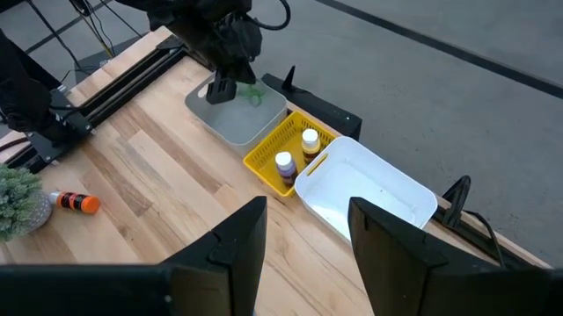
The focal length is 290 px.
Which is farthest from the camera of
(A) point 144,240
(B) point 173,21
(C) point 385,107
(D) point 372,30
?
(D) point 372,30

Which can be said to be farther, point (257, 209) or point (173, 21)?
point (173, 21)

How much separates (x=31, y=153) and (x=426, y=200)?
33.82 inches

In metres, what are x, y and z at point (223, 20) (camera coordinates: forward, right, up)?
(0.450, -0.093, 0.219)

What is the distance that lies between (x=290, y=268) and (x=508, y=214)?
131.3 cm

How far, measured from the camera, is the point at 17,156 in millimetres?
673

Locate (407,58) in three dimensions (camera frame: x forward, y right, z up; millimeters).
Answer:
(1826, 811, 647)

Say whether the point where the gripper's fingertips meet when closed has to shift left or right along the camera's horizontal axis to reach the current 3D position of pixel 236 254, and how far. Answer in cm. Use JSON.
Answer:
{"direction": "left", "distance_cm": 2.1}

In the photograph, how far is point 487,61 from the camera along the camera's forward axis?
5.688 ft

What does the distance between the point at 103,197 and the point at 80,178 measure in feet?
0.282

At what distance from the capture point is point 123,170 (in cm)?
63.2

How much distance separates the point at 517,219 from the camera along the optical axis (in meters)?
1.287

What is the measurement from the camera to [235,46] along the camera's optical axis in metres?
0.458

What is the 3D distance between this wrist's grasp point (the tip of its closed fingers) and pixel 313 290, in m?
0.413

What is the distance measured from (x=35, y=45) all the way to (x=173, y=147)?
99.77 inches

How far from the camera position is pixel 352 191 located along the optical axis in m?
0.538

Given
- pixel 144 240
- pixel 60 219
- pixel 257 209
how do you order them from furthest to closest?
1. pixel 60 219
2. pixel 144 240
3. pixel 257 209

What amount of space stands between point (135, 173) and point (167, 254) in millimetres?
206

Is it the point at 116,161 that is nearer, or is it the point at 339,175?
the point at 339,175

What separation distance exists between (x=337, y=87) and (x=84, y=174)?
1.475 meters

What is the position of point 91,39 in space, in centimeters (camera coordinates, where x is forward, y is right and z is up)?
(218.3, -146.5, 92.7)

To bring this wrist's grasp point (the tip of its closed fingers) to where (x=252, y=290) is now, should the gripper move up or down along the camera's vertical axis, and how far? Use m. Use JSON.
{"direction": "down", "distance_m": 0.019}

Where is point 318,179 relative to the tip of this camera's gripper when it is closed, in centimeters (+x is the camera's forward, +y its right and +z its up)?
(43.5, 5.9, -2.1)

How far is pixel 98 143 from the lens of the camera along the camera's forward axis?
67.9cm

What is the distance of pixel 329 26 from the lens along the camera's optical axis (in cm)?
205.2

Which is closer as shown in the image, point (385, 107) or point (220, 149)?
point (220, 149)

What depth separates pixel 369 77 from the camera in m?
1.790
